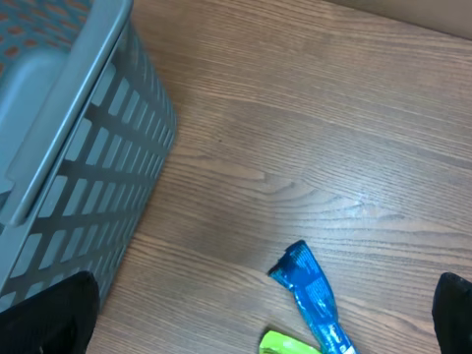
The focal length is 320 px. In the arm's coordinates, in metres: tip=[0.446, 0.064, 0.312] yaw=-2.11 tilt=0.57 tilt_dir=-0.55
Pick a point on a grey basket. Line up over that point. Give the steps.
Grey basket: pixel (61, 118)
Where the gripper would land: (259, 233)
Offset right in the image ≈ -0.094 m
Offset up in the image ≈ 0.067 m
Image right, in the arm's axes = (cos(yaw), sin(yaw)) = (cos(-2.11), sin(-2.11)) = (-0.513, -0.858)
Image up, in the arm's axes = (-sin(yaw), cos(yaw)) = (0.858, -0.513)
Move = offset right * image right + offset up * image up = -0.094 * (-0.513, -0.858) + 0.067 * (0.858, -0.513) = (0.106, 0.046) m
Goal = tip + move = (0.446, 0.064) + (0.106, 0.046) = (0.552, 0.110) m
Length of the move = sqrt(0.106^2 + 0.046^2) = 0.116 m
Lined up to begin with (within 0.02 m)? 0.116 >= 0.02, so no
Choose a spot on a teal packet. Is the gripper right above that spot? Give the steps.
Teal packet: pixel (295, 271)
Where the gripper would land: (259, 233)
Offset right in the image ≈ 0.044 m
Offset up in the image ≈ -0.044 m
Image right, in the arm's axes = (cos(yaw), sin(yaw)) = (cos(-2.11), sin(-2.11)) = (-0.513, -0.858)
Image up, in the arm's axes = (-sin(yaw), cos(yaw)) = (0.858, -0.513)
Move = offset right * image right + offset up * image up = 0.044 * (-0.513, -0.858) + (-0.044) * (0.858, -0.513) = (-0.060, -0.015) m
Goal = tip + move = (0.446, 0.064) + (-0.060, -0.015) = (0.386, 0.049) m
Length of the move = sqrt((-0.060)^2 + (-0.015)^2) = 0.062 m
Lined up (within 0.02 m)? 0.062 >= 0.02, so no
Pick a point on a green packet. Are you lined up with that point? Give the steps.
Green packet: pixel (275, 339)
Where the gripper would land: (259, 233)
Offset right in the image ≈ 0.021 m
Offset up in the image ≈ -0.128 m
Image right, in the arm's axes = (cos(yaw), sin(yaw)) = (cos(-2.11), sin(-2.11)) = (-0.513, -0.858)
Image up, in the arm's axes = (-sin(yaw), cos(yaw)) = (0.858, -0.513)
Move = offset right * image right + offset up * image up = 0.021 * (-0.513, -0.858) + (-0.128) * (0.858, -0.513) = (-0.121, 0.048) m
Goal = tip + move = (0.446, 0.064) + (-0.121, 0.048) = (0.325, 0.112) m
Length of the move = sqrt((-0.121)^2 + 0.048^2) = 0.130 m
Lined up (within 0.02 m)? 0.130 >= 0.02, so no
